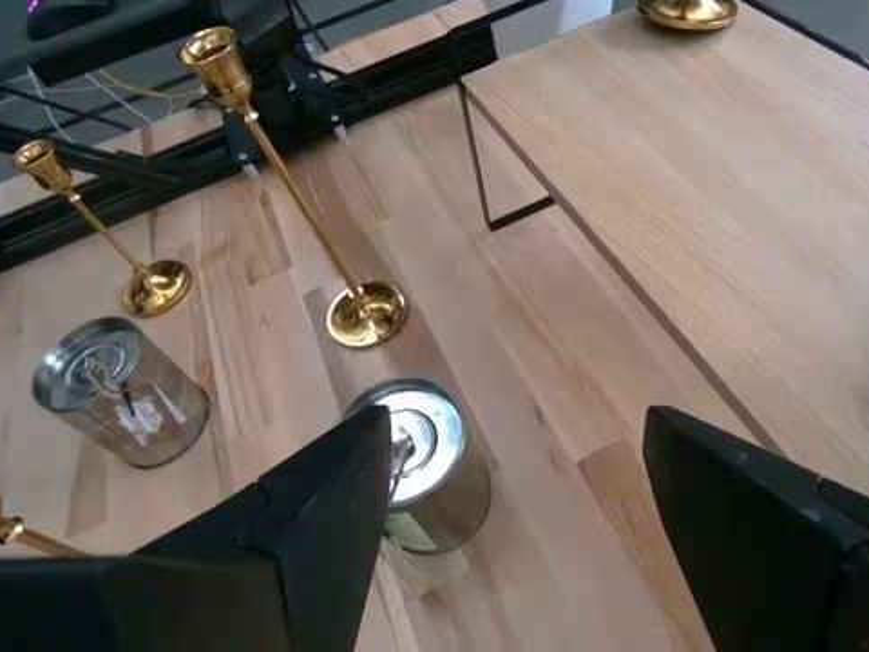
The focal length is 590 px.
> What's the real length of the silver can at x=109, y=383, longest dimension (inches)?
4.5
